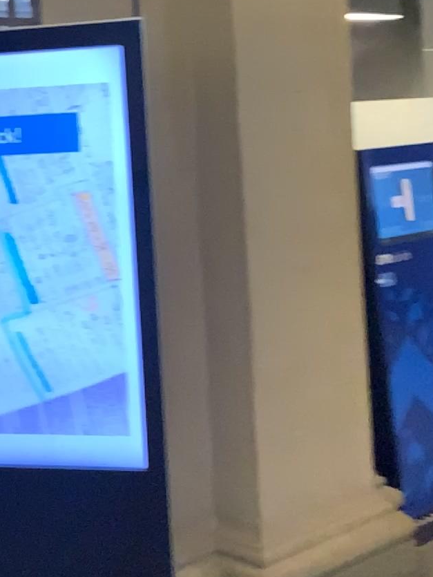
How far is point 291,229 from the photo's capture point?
11.4ft

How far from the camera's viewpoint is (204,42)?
3.23 meters

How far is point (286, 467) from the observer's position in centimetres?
357

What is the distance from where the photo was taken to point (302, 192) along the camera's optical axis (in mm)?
3488

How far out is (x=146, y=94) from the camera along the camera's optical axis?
3246 mm

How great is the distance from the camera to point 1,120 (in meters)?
2.87

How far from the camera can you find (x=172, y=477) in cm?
341

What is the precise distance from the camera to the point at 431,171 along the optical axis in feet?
14.5

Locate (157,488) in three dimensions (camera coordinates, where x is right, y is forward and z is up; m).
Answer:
(-0.15, 2.92, -0.51)

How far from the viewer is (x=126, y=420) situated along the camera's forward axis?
9.64 feet

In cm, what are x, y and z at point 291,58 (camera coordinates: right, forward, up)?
(24, 343, 72)

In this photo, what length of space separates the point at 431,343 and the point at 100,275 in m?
1.86

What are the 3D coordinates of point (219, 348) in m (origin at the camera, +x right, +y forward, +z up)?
(0.01, 3.39, -0.18)
